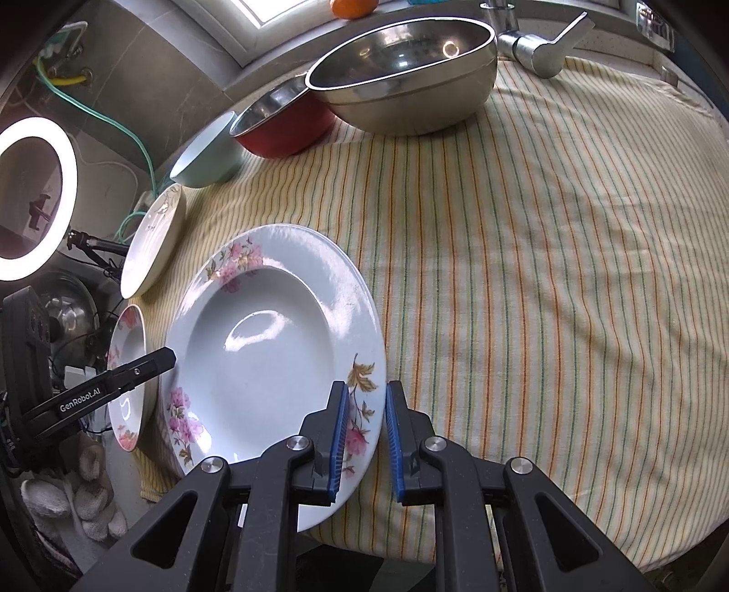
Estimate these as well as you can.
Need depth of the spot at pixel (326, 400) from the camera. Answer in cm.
15.0 cm

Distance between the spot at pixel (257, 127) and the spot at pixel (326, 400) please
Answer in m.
0.215 m

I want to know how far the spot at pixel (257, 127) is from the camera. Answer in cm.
18.1 cm

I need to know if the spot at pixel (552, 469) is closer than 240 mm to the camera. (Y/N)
Y

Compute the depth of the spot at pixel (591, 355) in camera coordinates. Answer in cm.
10.7 cm

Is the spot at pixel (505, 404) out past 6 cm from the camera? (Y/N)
Y

